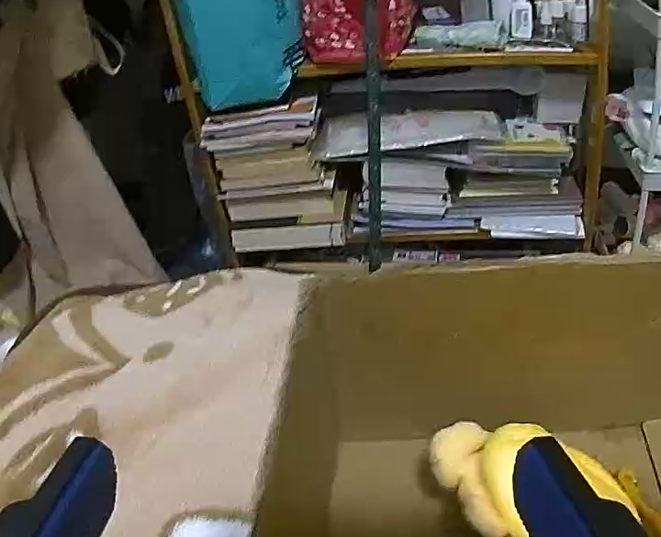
In this picture, how far from the camera is the yellow plush toy seen at 484,473 in millimeters? Answer in JSON. -> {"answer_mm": 216}
what depth is the wooden shelf seen at 476,61 at
Answer in millimeters. Answer in JSON. -> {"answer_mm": 818}
From where this photo was taken, how far away is the open cardboard box seen at 507,334 in millimeters? Answer in JSON. -> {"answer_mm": 240}
What is the distance between the camera and pixel 389,519 in millimeters? Answer in JSON. -> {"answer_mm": 249}
does pixel 510,240 sit closer to the lens than pixel 4,492 does
Answer in JSON. -> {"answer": false}
depth of pixel 357,439
Answer in millimeters. Answer in JSON. -> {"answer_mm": 286}
Pixel 642,271 or pixel 381,429: which one is nearer the camera? Answer in JSON. -> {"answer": "pixel 642,271"}
